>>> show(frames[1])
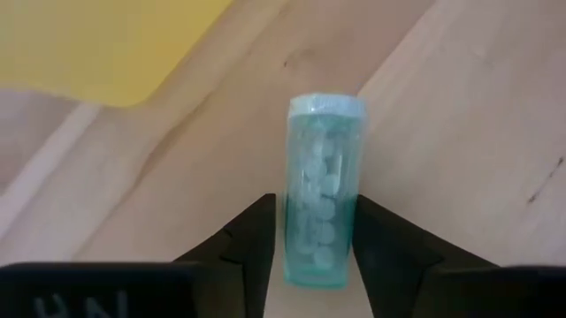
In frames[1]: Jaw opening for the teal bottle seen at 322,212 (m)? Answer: 0.025 meters
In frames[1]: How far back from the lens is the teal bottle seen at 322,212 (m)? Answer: 0.100 meters
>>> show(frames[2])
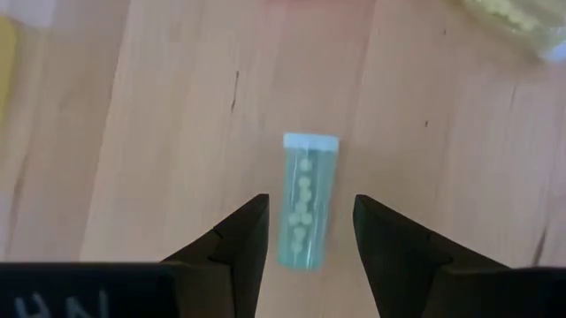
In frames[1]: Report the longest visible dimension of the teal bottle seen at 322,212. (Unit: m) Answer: 0.068 meters
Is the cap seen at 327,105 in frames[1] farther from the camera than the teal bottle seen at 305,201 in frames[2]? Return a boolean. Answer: false
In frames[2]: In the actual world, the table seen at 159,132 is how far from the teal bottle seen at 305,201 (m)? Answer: 0.093 meters
